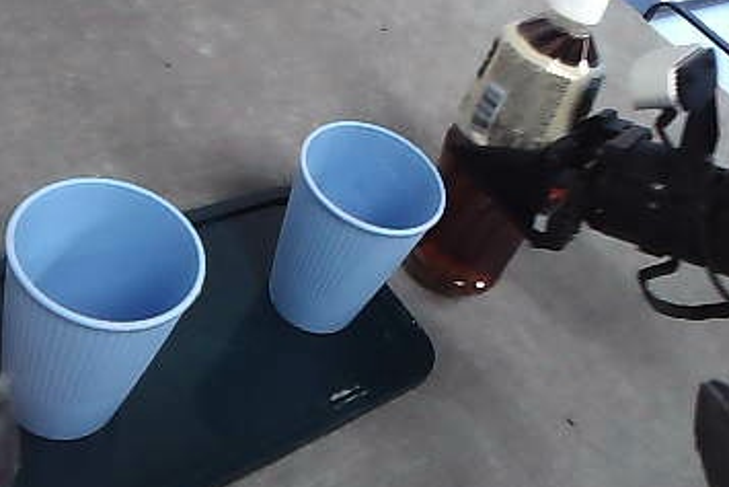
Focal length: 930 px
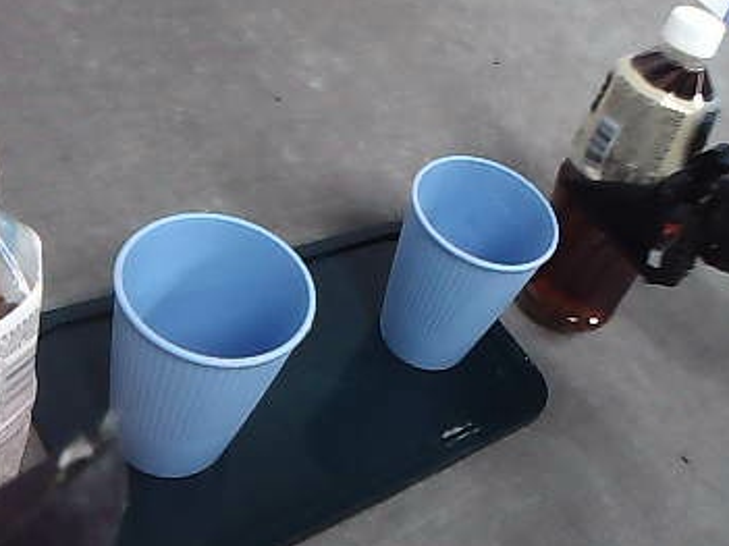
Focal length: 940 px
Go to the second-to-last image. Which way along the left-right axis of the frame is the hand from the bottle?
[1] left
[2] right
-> [1] left
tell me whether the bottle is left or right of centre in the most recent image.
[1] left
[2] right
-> [2] right
